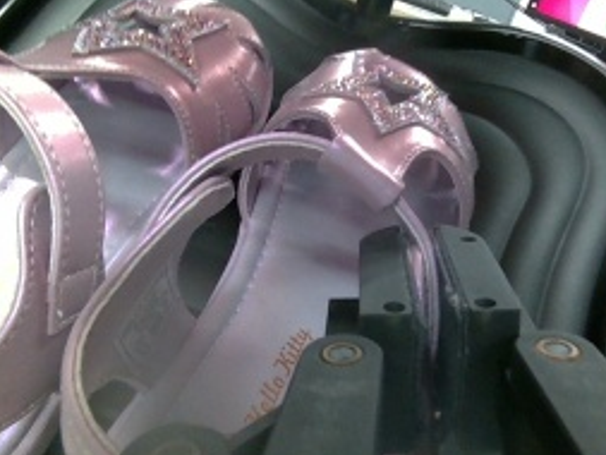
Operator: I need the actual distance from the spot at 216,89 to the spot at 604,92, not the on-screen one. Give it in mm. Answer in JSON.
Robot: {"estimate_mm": 170}
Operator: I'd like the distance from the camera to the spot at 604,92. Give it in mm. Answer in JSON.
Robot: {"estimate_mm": 218}
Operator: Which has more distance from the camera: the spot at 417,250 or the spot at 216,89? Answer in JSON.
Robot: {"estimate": "spot at 216,89"}
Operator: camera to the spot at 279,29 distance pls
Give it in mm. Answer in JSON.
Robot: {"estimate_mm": 237}
